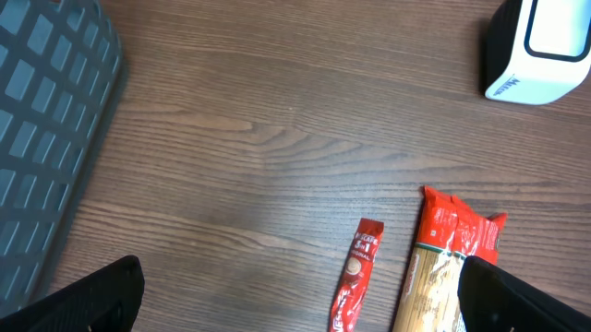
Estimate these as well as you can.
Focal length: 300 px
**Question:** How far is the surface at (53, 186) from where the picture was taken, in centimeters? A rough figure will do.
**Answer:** About 26 centimeters.

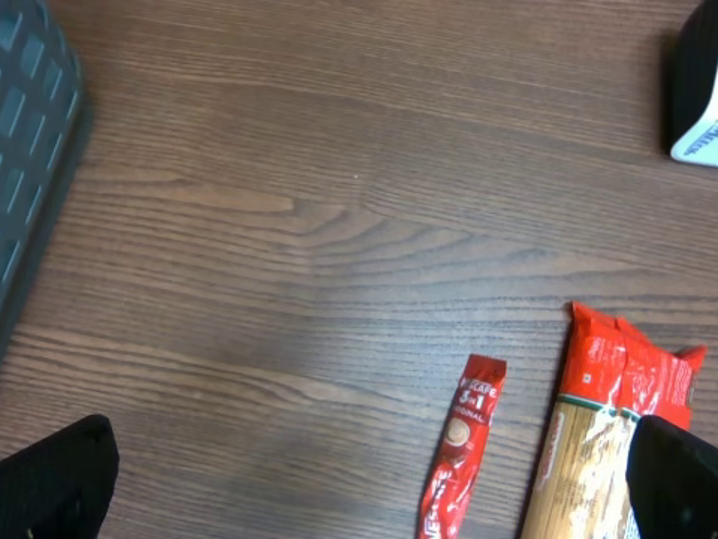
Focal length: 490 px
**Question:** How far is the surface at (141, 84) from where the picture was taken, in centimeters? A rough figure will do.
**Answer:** About 37 centimeters.

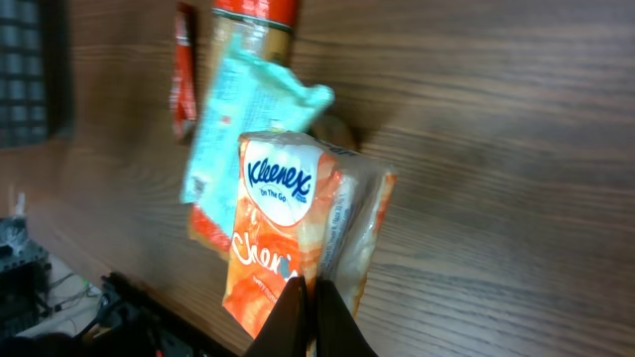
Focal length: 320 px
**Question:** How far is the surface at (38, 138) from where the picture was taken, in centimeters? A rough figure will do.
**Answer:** About 51 centimeters.

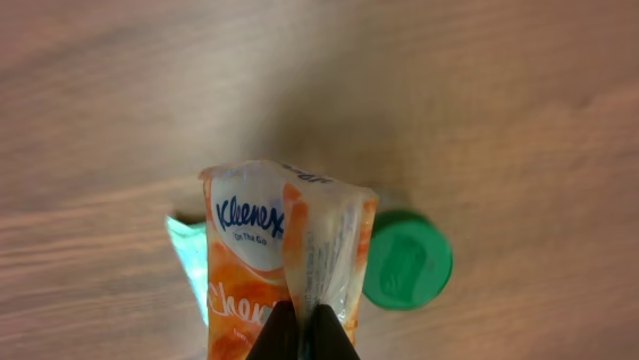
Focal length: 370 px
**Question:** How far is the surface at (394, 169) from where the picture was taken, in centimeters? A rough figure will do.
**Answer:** About 31 centimeters.

